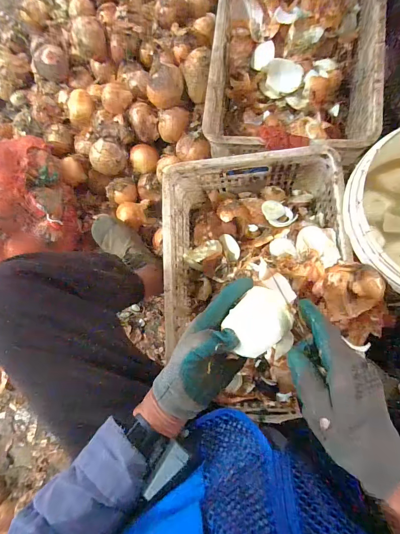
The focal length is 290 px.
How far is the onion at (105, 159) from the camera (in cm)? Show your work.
Opposite edges: (88, 157), (127, 157)
Physical size: about 11.2 cm
Size in pixels = 127 - 88 = 39 px
Depth = focal length * physical size / size in pixels = 290 * 11.2 / 39 = 83.3 cm
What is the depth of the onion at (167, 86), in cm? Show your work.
Opposite edges: (165, 62), (165, 109)
Physical size: about 12.3 cm
Size in pixels = 109 - 62 = 47 px
Depth = focal length * physical size / size in pixels = 290 * 12.3 / 47 = 75.9 cm
